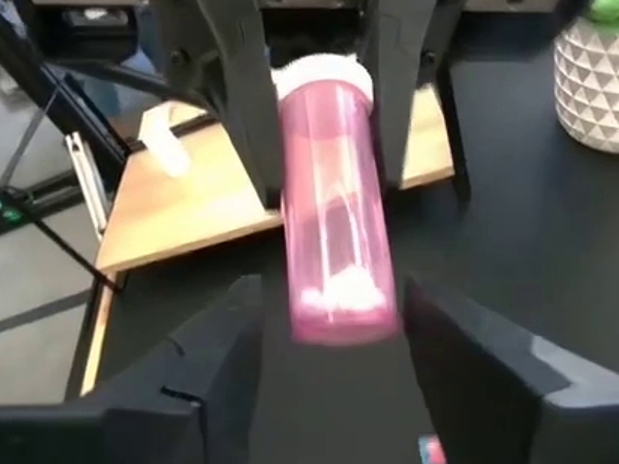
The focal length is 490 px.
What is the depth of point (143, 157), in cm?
65.8
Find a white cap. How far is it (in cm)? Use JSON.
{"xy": [317, 68], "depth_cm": 11.8}
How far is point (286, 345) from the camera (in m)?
0.442
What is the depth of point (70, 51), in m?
0.170
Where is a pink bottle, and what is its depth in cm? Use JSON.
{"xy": [336, 238], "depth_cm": 10.1}
